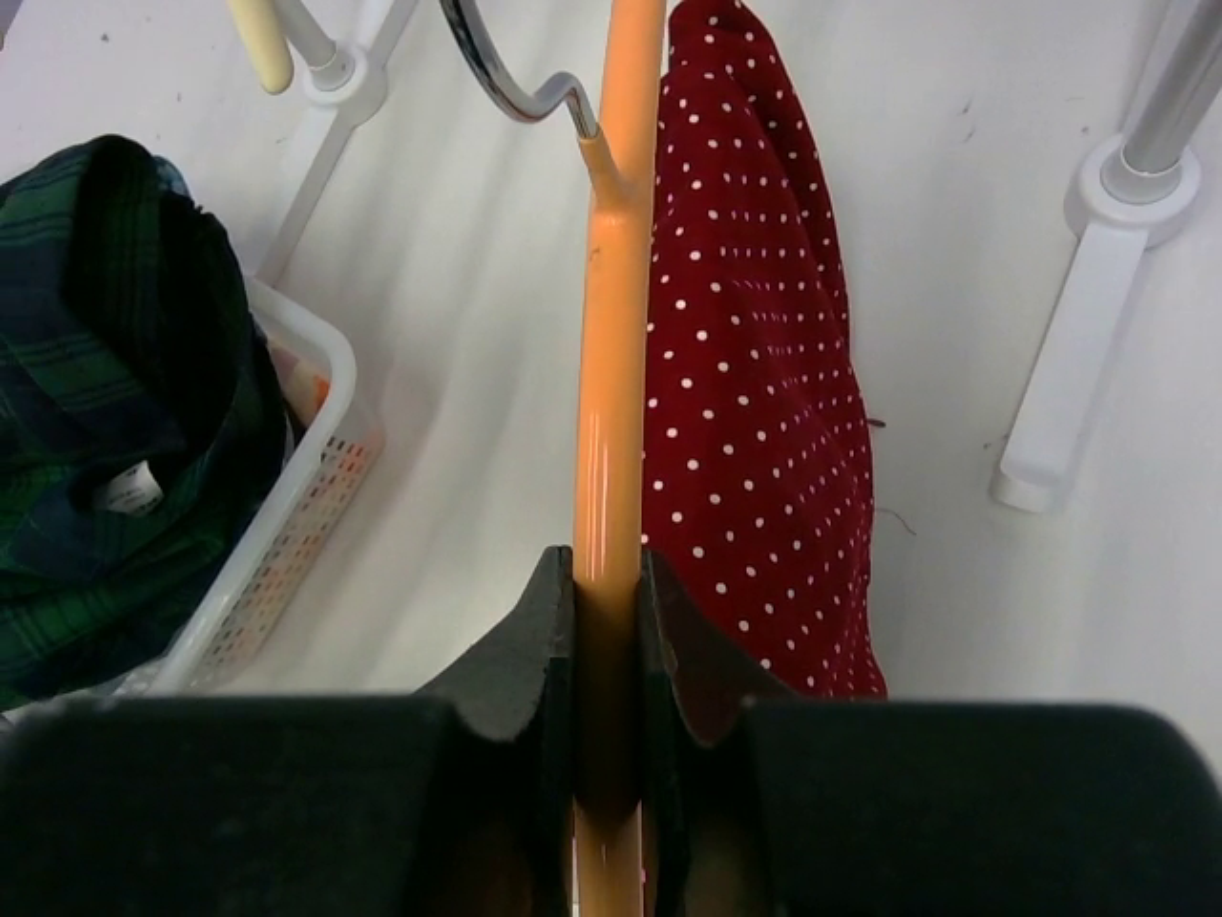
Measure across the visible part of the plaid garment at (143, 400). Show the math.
Real size ≈ 26.1 cm
Edges: (143, 149), (143, 661)
Size in the image = 661 - 149 = 512 px
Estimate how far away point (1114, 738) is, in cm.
3.2
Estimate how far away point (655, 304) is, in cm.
23.8
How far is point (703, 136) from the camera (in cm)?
25.2
